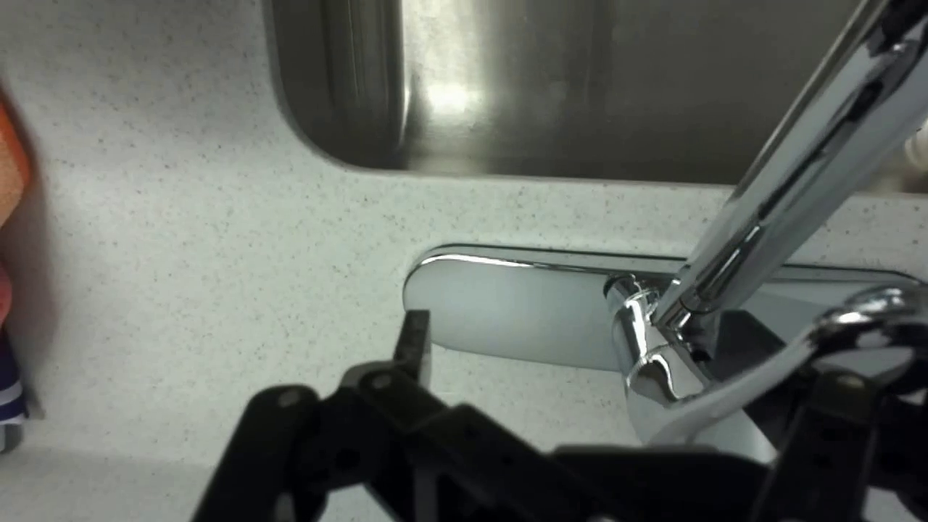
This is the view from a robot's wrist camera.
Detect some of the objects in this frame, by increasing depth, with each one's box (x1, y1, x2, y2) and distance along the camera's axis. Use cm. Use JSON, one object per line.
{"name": "chrome faucet", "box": [404, 0, 928, 460], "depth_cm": 20.7}
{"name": "orange sponge", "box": [0, 102, 30, 224], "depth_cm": 27.1}
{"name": "dark blue striped cloth", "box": [0, 331, 26, 426], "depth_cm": 33.7}
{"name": "stainless steel sink", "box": [270, 0, 857, 184], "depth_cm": 36.7}

